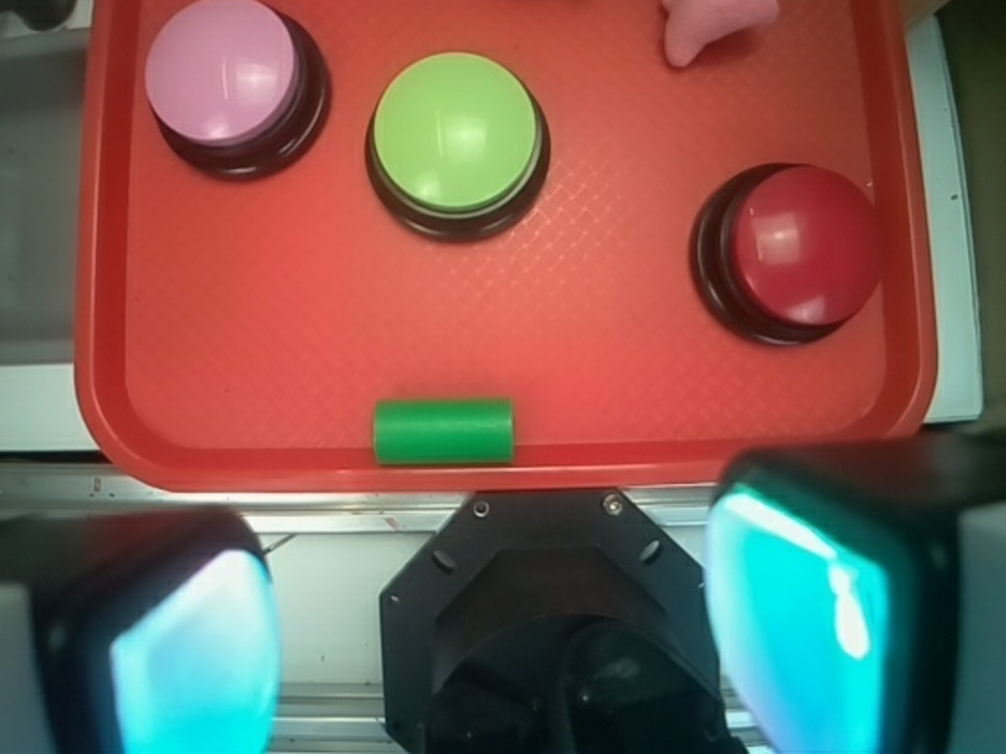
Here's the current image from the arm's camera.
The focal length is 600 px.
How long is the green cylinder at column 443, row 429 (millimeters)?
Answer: About 61 mm.
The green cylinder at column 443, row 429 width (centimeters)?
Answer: Probably around 2.9 cm.
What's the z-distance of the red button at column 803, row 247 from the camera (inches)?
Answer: It's roughly 10.0 in from the lens.
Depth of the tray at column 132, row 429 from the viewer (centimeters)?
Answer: About 27.3 cm.
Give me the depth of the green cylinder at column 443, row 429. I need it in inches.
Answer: Maybe 10.1 in.
